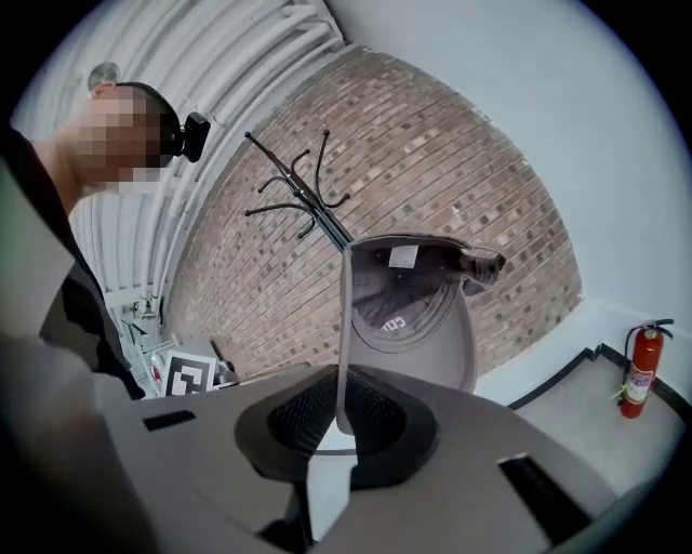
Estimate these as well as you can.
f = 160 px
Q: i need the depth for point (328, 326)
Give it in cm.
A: 89.7 centimeters.
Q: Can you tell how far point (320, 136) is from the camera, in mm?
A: 772 millimeters.
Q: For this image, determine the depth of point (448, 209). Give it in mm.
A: 622 millimeters.
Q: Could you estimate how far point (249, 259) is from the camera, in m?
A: 1.047 meters.
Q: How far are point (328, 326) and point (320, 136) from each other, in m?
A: 1.112 meters.
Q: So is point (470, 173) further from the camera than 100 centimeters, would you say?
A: No.
